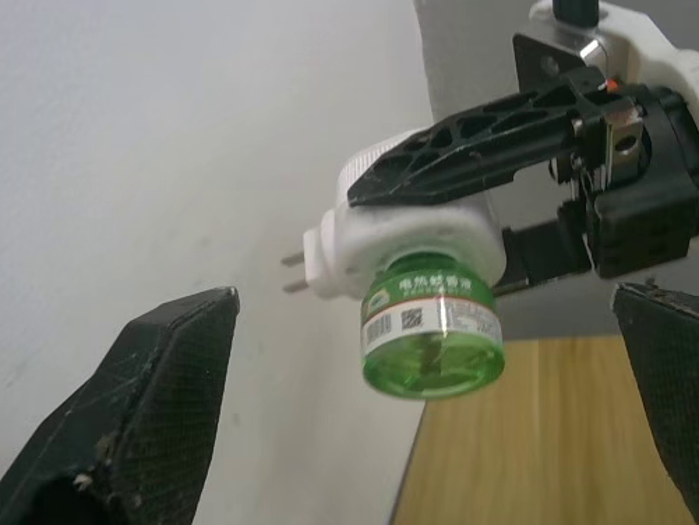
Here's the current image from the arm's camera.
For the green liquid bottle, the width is 3cm.
